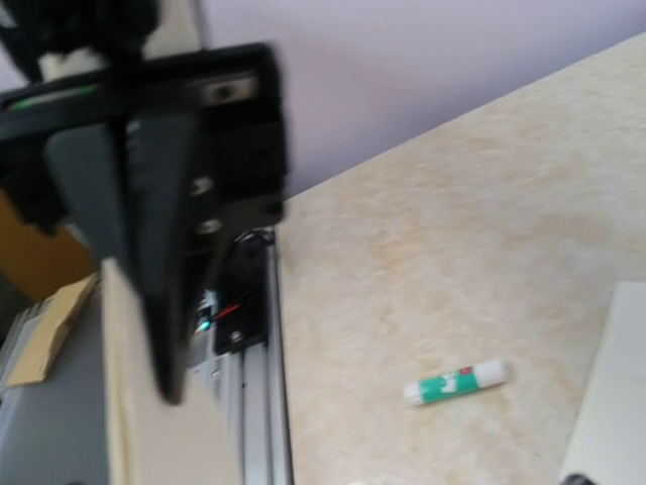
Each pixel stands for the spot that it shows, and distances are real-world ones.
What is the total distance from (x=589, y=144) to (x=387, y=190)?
25.9 centimetres

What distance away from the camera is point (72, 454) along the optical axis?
1.852 feet

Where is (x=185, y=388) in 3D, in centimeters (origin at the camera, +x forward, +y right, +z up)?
(13.7, -3.7, -4.0)

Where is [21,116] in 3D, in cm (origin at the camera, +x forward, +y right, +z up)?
(14.4, -9.2, 3.9)

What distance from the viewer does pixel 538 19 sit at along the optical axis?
683 mm

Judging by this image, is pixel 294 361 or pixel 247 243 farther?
pixel 247 243

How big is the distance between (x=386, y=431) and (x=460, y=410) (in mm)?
65

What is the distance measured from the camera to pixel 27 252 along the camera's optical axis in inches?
58.36

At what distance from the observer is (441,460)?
1.217ft

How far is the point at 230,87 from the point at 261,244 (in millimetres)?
536

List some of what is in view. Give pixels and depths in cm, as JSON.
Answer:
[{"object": "glue stick", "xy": [456, 382], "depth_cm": 39.7}]

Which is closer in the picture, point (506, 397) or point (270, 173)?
point (270, 173)

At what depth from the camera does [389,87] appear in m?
0.732

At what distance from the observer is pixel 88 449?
0.560 metres

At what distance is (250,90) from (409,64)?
607 millimetres

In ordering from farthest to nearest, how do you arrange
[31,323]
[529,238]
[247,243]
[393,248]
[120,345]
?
[31,323] > [247,243] > [393,248] > [529,238] > [120,345]

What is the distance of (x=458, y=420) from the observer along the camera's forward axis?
389 millimetres

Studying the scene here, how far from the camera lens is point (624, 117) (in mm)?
552
